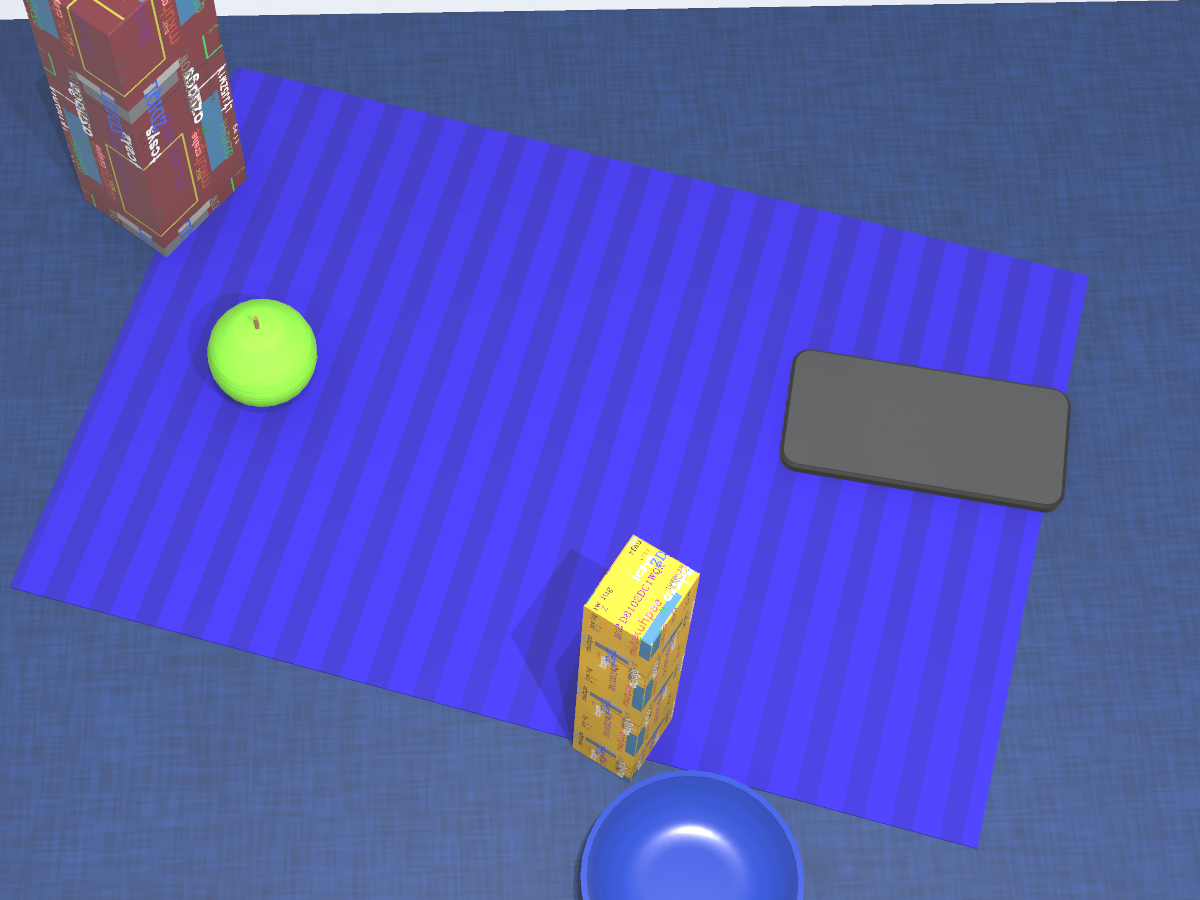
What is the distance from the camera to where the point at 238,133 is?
125.3cm

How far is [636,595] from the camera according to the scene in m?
0.972

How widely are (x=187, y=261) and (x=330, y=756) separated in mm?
318

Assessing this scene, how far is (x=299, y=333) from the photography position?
119.3cm

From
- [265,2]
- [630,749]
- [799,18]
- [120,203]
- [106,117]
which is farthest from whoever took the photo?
[265,2]

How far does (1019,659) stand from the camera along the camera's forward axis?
3.849ft

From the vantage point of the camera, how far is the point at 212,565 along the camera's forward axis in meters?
1.179

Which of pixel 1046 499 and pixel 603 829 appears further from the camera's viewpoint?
pixel 1046 499

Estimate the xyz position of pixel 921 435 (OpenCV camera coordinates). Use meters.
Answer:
(0.182, -0.008, 1.223)

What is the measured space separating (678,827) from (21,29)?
644 millimetres

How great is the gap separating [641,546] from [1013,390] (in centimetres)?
34.5

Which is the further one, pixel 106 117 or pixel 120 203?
pixel 120 203

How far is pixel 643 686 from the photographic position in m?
1.007

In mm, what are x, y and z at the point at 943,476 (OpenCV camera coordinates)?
(192, 15, 1212)

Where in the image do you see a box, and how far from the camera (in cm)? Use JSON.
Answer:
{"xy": [632, 656], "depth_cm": 98.5}

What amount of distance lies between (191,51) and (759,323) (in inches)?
14.05

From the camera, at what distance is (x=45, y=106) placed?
1314mm

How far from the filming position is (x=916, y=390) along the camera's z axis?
1.236 m
